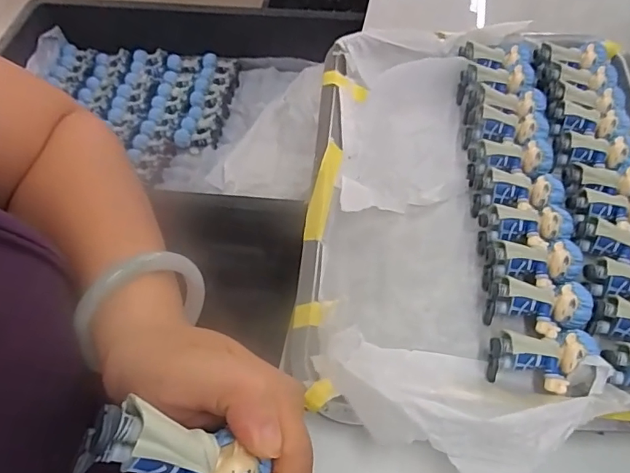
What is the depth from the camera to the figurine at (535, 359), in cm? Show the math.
Edge pixels: (487, 355), (599, 355)
Physical size across the view: about 6.4 cm
Size in the image = 599 - 487 = 112 px
Focal length: about 480 px
Distance = focal length * physical size / size in the image = 480 * 6.4 / 112 = 27.4 cm
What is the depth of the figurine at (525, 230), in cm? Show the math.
Edge pixels: (478, 233), (573, 221)
Physical size across the view: about 6.6 cm
Size in the image = sqrt((573 - 478)^2 + (233 - 221)^2) = 96 px
Distance = focal length * physical size / size in the image = 480 * 6.6 / 96 = 33.0 cm
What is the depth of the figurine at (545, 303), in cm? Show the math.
Edge pixels: (485, 303), (593, 312)
Physical size across the view: about 6.8 cm
Size in the image = sqrt((593 - 485)^2 + (312 - 303)^2) = 108 px
Distance = focal length * physical size / size in the image = 480 * 6.8 / 108 = 30.2 cm
